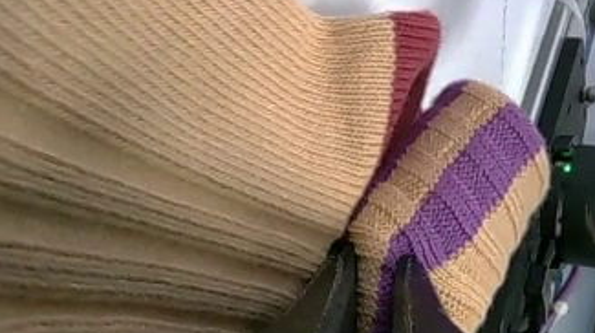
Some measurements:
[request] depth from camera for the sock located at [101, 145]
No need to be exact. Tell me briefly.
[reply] Roughly 9 cm from the viewpoint.
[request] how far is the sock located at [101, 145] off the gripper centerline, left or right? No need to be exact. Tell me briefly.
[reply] Roughly 3 cm left for the sock located at [101, 145].
